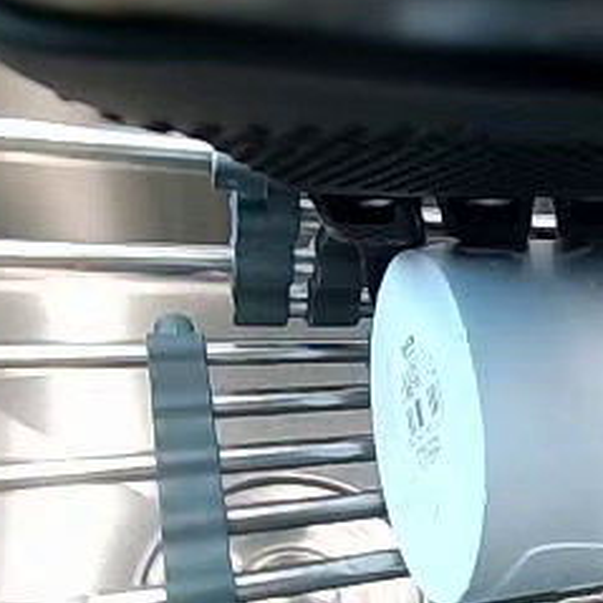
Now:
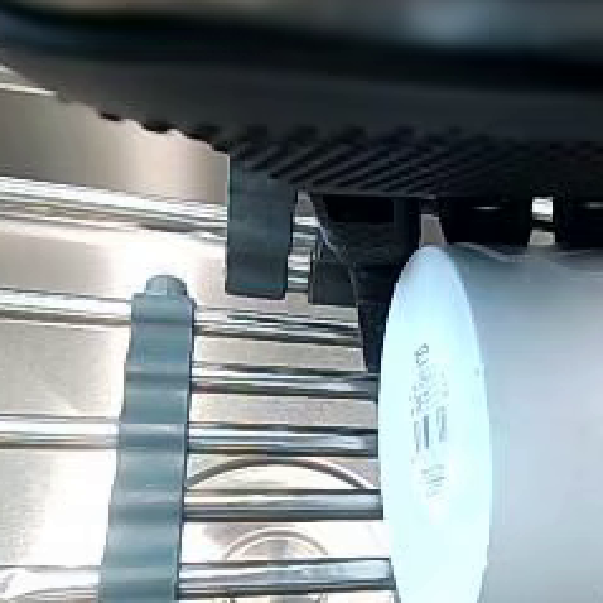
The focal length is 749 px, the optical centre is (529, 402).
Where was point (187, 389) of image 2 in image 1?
[211, 417]
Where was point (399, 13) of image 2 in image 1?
on the gripper
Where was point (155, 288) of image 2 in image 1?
[164, 328]
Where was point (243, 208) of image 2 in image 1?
[245, 246]
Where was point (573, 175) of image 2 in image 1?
on the gripper
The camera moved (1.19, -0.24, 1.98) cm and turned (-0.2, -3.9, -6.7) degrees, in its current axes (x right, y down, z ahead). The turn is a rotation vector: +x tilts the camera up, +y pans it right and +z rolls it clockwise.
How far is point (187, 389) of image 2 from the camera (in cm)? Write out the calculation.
Match in image 1: (211, 417)
Lens distortion: small
Without the rotation = (211, 417) rotated by (0.2, 3.9, 6.7) degrees = (270, 381)
Parallax in x = 270 − 187 = 83 px
Pixels from centre = 270 − 529 = -259 px
Depth = (focal length × move right − pixels from centre × move ahead) ÷ parallax = (749 × 1.19 − (-259) × 1.98) ÷ 83 = (891.31 − (-512.82)) ÷ 83 = 1404.13 ÷ 83 = 16.9 cm
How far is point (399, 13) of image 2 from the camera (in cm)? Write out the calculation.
Match in image 1: it moves with the camera, so can't triangulate
Estimated depth ≈ 4.3 cm
